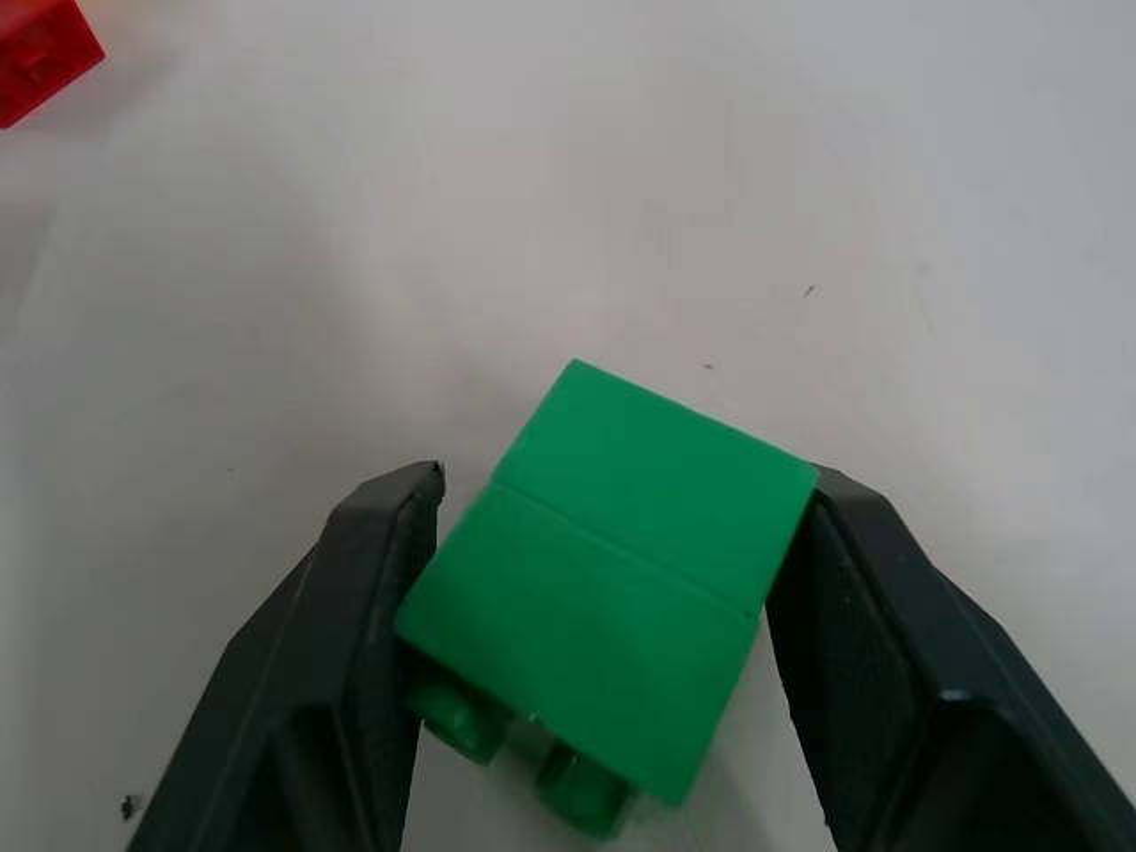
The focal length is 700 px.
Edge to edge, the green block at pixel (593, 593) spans 3.3 cm.
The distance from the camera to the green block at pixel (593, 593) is 7.3 cm.
